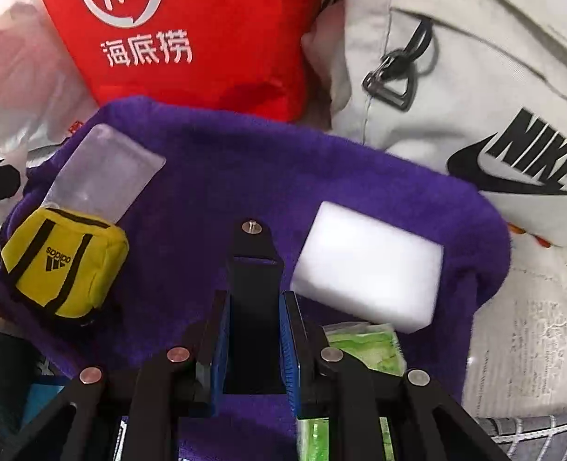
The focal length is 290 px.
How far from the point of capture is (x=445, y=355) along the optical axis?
12.7cm

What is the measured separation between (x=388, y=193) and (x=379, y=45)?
99mm

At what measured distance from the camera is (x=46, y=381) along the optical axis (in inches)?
5.30

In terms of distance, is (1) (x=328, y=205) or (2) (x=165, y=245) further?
(2) (x=165, y=245)

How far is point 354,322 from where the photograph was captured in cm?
14.3

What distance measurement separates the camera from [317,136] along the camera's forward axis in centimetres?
19.1

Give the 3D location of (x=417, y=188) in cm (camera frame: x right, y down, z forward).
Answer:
(9.0, -2.7, 17.5)

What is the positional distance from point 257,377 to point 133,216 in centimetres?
15.0

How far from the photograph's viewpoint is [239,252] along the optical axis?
0.128m

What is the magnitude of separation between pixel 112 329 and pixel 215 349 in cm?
11.3

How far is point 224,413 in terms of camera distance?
0.134 m

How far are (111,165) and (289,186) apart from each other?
0.498ft

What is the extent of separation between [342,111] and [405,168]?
63mm

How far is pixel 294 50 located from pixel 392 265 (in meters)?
0.157

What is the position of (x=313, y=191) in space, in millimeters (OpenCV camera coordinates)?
(22, -27, 199)

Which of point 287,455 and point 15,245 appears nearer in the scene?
point 287,455

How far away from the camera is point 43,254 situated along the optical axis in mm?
150

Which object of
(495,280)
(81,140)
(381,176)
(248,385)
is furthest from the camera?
(81,140)

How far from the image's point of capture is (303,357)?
0.080 m

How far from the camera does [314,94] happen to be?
228 mm

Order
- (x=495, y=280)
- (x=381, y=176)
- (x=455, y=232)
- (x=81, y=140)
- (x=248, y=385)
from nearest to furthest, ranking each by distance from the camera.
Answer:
(x=248, y=385) → (x=495, y=280) → (x=455, y=232) → (x=381, y=176) → (x=81, y=140)

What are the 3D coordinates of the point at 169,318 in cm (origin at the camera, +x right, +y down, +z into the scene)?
(-6.9, 5.4, 16.0)

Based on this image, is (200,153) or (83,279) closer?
(83,279)
